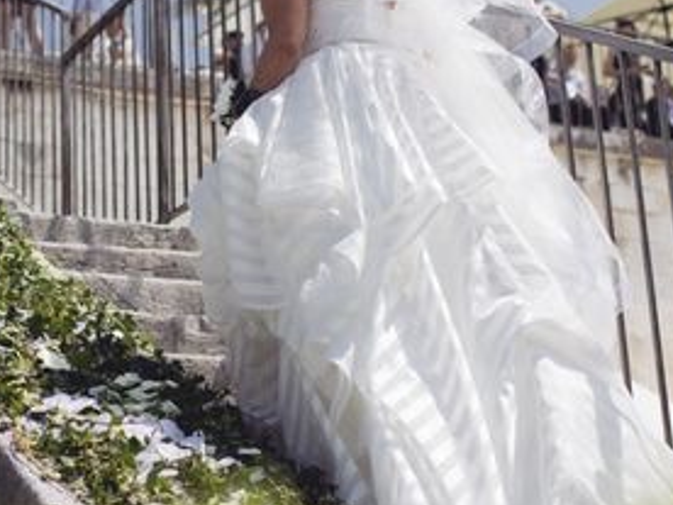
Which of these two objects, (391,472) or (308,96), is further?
(308,96)

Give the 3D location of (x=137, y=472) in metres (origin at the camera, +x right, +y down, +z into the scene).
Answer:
(-0.49, 0.54, 3.63)

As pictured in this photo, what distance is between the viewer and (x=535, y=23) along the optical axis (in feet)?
15.5

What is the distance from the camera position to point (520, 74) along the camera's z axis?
4643mm

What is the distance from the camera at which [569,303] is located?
3984 millimetres

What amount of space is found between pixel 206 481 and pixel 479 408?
682mm

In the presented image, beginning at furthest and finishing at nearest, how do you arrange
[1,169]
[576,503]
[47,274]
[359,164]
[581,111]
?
[581,111], [1,169], [47,274], [359,164], [576,503]

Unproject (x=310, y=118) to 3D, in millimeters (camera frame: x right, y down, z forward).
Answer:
(-74, -380, 4252)

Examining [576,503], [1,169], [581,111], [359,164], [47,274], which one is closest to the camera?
[576,503]

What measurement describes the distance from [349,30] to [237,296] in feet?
3.02

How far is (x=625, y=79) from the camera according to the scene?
4604 millimetres

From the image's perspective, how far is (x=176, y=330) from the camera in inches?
219

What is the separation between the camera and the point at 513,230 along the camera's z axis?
4004mm

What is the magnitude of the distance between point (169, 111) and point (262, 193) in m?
3.92

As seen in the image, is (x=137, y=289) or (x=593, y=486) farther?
(x=137, y=289)

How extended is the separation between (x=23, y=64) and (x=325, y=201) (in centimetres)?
730

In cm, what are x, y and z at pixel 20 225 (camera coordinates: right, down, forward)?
(-134, -11, 627)

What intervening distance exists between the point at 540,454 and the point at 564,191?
98cm

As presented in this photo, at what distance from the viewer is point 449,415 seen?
3.66 meters

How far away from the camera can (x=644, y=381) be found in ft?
37.4

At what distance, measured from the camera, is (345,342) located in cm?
380

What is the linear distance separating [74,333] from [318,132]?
1.11 metres

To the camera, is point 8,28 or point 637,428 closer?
point 637,428
